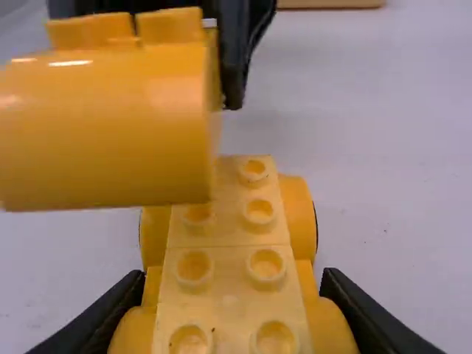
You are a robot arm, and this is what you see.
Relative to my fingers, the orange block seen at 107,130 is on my left.
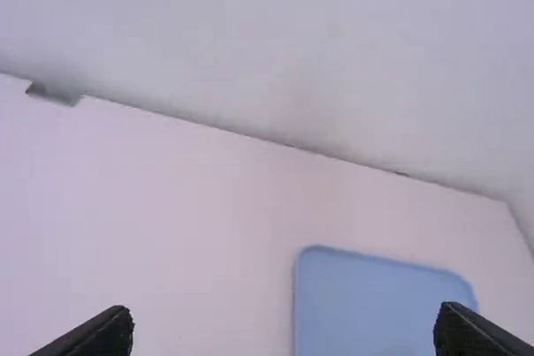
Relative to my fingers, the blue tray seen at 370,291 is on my right.
